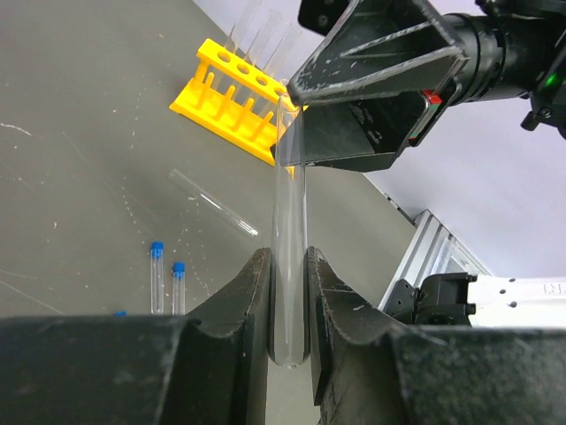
The real-world distance between point (x=486, y=393) and point (x=464, y=299) is approximately 440 millimetres.
The camera is separated from point (x=464, y=299) by 414 millimetres.
Point (x=176, y=289) appears at a camera distance of 402 millimetres.
Along the camera's viewing axis, point (x=150, y=112) is 505 millimetres out.
